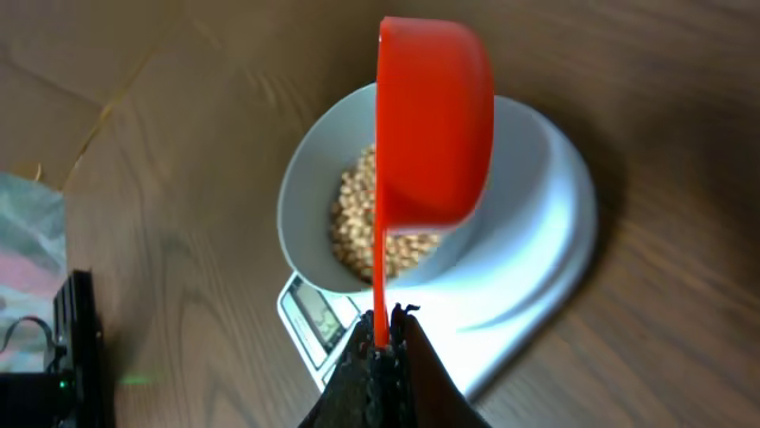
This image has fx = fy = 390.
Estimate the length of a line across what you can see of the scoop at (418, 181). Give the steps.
Actual size ≈ 2.8 cm
Edge pixels: (375, 181), (483, 183)
Size in the image = √((483 − 375)² + (183 − 181)²) = 108 px
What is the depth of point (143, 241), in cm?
51.4
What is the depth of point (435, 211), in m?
0.097
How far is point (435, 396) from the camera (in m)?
0.061
